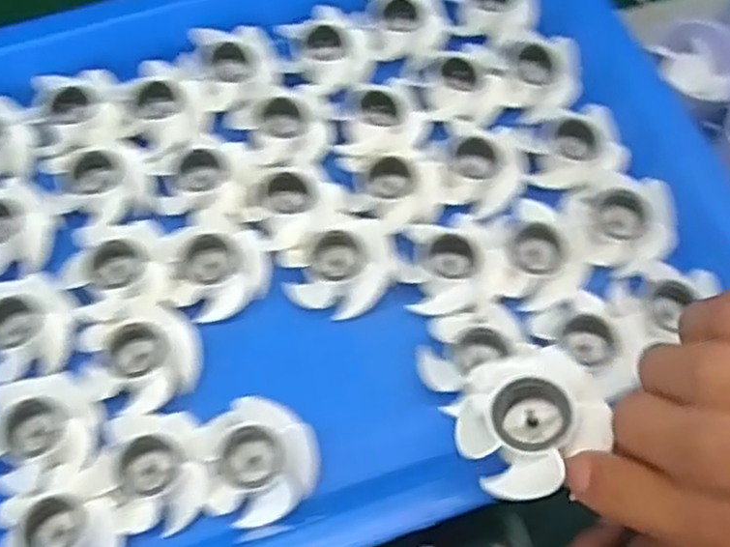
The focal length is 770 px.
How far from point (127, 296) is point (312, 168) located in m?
0.097

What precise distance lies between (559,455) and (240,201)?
174 millimetres

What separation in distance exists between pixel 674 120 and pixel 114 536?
0.278m

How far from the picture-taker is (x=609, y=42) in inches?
14.04

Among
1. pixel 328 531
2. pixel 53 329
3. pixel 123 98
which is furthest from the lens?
pixel 123 98

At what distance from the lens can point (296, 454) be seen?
11.12 inches

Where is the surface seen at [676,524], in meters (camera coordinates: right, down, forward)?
(0.076, 0.061, 0.190)

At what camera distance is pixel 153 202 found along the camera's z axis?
0.334m

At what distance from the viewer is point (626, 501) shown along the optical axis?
0.199 metres

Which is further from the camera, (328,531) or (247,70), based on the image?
(247,70)

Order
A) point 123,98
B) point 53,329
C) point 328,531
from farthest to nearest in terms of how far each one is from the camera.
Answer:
point 123,98 > point 53,329 > point 328,531

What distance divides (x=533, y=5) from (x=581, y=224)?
0.127m

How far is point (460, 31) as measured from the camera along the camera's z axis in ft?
1.231

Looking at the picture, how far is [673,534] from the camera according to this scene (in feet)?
0.625

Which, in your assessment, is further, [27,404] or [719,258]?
[719,258]

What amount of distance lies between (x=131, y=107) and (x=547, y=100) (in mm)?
188

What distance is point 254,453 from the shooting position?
0.286 m

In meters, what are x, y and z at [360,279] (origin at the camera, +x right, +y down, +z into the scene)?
(-0.002, 0.003, 0.311)

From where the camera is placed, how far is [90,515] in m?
0.267

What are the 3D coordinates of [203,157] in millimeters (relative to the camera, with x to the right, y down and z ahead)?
(-71, -51, 336)

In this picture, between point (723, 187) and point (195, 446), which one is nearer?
point (195, 446)

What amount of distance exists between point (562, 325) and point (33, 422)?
0.206m

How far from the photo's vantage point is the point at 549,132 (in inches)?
13.42
